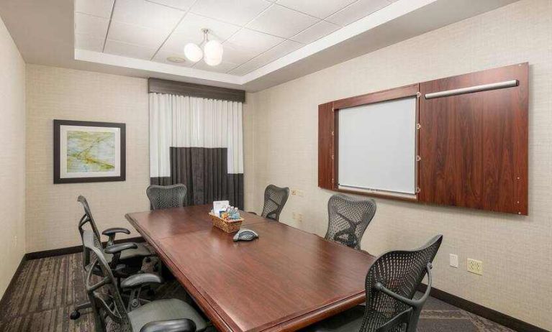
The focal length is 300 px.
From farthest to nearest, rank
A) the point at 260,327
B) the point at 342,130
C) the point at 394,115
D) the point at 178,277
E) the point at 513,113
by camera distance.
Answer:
the point at 342,130, the point at 394,115, the point at 513,113, the point at 178,277, the point at 260,327

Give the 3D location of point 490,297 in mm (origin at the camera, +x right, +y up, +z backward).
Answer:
(1790, -1096, -2529)

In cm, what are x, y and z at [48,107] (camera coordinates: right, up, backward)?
(-297, 77, -396)

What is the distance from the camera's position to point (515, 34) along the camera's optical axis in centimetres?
236

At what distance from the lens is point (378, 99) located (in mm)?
3328

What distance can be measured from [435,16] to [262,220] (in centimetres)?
241

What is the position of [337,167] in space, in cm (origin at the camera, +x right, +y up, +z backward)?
(80, -1, -394)

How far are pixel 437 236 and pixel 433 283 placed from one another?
2056mm

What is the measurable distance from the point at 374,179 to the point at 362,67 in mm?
1328

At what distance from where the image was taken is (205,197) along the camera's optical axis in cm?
506

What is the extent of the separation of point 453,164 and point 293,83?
266 centimetres

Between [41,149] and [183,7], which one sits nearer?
[183,7]

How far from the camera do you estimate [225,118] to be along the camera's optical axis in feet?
17.3

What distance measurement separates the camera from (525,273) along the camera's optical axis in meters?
2.34

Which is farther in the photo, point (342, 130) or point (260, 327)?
point (342, 130)

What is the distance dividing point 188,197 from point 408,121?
3444 mm

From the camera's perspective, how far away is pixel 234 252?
6.72 feet

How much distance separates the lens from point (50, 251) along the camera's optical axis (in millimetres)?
3996

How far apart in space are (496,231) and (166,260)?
2.58 meters

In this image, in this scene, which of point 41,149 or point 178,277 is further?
point 41,149

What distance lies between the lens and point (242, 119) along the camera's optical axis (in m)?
5.46

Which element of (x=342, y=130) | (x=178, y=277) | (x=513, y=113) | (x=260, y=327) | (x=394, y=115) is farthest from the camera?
(x=342, y=130)

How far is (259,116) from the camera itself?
550cm
